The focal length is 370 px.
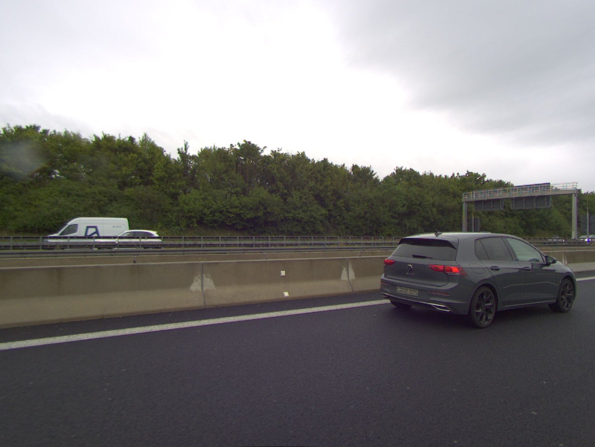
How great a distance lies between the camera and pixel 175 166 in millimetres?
45503

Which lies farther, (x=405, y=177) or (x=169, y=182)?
(x=405, y=177)

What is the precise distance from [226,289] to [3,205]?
3863 centimetres

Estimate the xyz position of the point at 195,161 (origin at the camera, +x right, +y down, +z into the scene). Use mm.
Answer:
(-13967, -8092, 49434)

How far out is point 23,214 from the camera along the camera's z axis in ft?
113

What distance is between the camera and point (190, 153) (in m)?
49.6

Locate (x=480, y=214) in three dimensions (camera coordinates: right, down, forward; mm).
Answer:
(36913, -1827, 75937)

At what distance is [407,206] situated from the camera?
2520 inches

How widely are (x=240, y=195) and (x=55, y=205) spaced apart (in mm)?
20291

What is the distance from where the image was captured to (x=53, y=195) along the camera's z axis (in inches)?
1445

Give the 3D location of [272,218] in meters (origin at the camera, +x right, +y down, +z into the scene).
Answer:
(-3.43, -0.63, 49.69)

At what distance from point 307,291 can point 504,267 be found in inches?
144

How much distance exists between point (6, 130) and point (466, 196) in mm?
67086

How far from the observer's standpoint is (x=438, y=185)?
73310 millimetres

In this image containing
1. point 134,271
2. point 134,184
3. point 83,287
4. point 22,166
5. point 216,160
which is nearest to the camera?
point 83,287

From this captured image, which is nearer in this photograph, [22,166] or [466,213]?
[22,166]

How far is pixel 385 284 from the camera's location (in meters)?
5.34

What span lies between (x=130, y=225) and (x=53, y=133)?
2589cm

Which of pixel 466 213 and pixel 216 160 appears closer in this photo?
pixel 216 160

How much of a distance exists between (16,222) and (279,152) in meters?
33.8

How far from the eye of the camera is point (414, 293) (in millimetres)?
5140

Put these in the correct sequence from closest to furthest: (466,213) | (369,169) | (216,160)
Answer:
(216,160) < (369,169) < (466,213)

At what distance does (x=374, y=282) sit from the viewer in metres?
5.47
